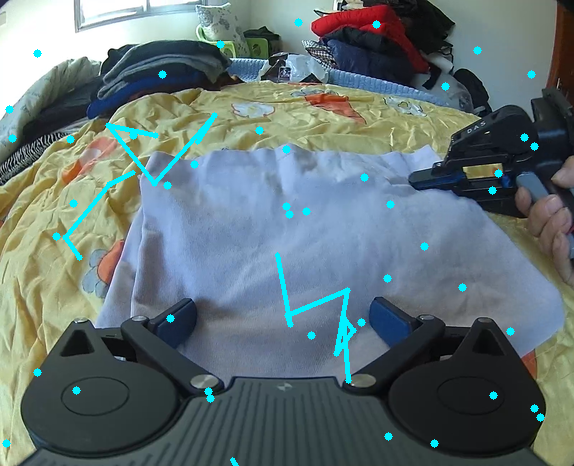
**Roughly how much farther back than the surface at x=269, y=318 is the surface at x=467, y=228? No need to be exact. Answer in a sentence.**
The surface at x=467, y=228 sits 6 centimeters further back.

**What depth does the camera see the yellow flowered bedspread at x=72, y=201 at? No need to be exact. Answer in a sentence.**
That's 20 centimeters.

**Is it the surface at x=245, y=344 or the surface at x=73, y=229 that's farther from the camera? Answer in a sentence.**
It would be the surface at x=73, y=229.

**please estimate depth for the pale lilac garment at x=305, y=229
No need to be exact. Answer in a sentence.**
The pale lilac garment at x=305, y=229 sits about 19 centimeters away.

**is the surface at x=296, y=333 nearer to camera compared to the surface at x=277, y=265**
yep

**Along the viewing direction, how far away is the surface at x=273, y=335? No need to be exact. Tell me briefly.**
Roughly 14 centimeters.

